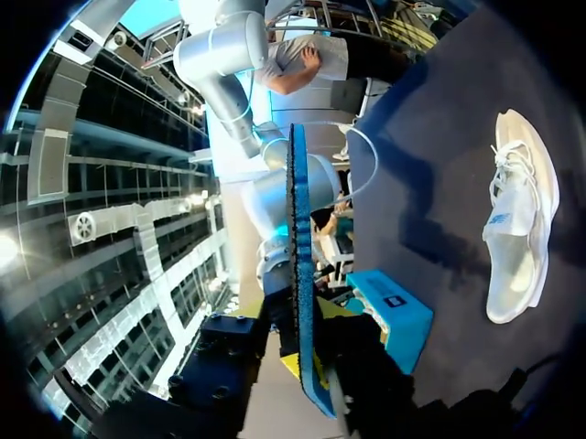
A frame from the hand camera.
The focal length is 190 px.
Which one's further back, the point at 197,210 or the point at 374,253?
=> The point at 197,210
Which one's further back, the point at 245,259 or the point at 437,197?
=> The point at 245,259
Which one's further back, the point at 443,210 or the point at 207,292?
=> The point at 207,292
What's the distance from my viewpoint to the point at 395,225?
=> About 577 mm
